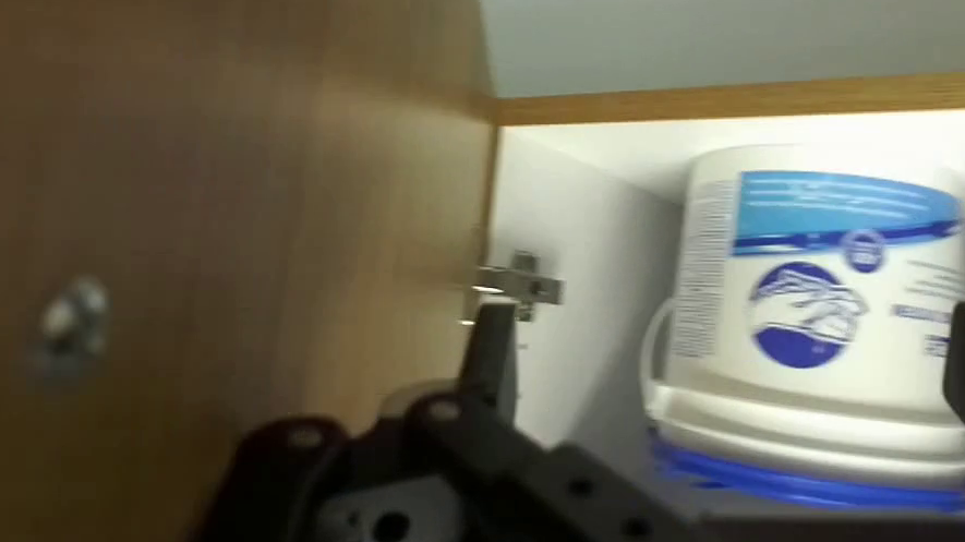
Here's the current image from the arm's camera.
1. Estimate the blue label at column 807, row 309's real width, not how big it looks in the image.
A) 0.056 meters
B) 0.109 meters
A) 0.056 meters
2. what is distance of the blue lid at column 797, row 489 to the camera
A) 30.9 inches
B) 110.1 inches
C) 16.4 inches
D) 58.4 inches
C) 16.4 inches
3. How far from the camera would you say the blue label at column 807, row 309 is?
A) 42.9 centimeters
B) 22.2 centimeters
A) 42.9 centimeters
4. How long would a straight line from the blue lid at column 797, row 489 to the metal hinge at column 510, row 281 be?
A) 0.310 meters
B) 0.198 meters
B) 0.198 meters
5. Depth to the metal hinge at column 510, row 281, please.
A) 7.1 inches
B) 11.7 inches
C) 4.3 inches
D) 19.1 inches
D) 19.1 inches
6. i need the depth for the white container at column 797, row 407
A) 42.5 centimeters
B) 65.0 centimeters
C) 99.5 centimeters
A) 42.5 centimeters
